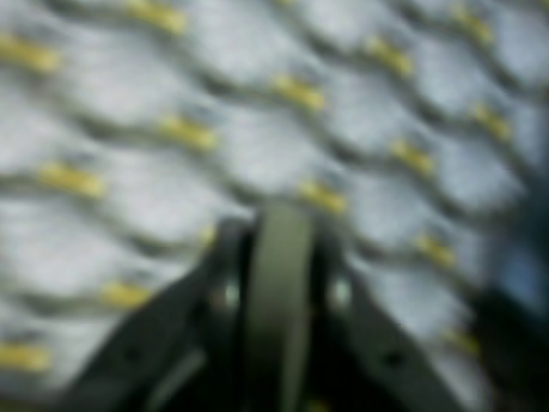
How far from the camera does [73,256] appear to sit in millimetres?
142

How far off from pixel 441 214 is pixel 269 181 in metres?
0.051

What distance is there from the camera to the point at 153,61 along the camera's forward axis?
15.1 cm

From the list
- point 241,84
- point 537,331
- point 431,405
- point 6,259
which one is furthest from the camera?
point 537,331

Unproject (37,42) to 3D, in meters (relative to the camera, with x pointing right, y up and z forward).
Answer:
(-0.050, 0.034, 0.141)

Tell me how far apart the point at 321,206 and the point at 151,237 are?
4.4 cm

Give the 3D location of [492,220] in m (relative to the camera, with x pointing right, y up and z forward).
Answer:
(0.061, -0.005, 0.186)

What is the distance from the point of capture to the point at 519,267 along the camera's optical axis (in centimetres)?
18.7

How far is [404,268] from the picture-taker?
175 millimetres

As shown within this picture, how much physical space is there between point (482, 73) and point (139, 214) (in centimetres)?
10.2

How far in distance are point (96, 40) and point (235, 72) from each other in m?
0.032

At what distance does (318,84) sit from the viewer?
0.166m

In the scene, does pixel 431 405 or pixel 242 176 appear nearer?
pixel 431 405

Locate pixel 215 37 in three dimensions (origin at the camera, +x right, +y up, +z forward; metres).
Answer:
(-0.014, 0.038, 0.157)

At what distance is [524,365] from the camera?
189 millimetres

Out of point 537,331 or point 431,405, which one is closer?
point 431,405

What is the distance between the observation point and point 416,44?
0.581 feet

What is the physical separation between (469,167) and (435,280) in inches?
1.28

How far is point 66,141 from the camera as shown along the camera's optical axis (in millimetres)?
142

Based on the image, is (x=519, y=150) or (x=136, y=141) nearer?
(x=136, y=141)

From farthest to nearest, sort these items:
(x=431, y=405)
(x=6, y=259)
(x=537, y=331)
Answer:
(x=537, y=331), (x=6, y=259), (x=431, y=405)

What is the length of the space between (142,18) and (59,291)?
0.063m

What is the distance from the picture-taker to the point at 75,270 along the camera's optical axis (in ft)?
0.465
